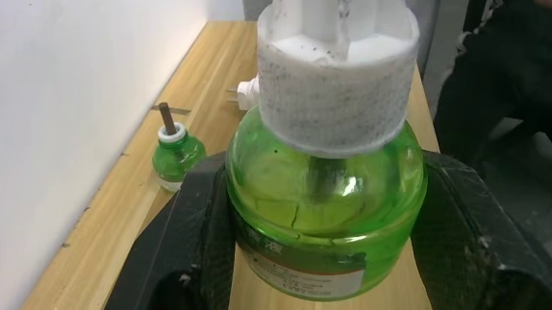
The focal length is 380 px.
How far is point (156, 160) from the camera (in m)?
0.30
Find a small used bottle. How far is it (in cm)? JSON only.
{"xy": [180, 150], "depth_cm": 29.9}
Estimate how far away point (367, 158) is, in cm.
6.7
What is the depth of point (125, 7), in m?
0.36
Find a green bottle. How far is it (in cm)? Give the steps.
Location: (363, 193)
Edges: (230, 198), (415, 218)
Apparent size = sqrt((415 - 230)^2 + (218 - 198)^2) = 186 px
Actual size: about 3.6 cm
Depth = focal length * actual size / apparent size = 380 * 3.6 / 186 = 7.4 cm
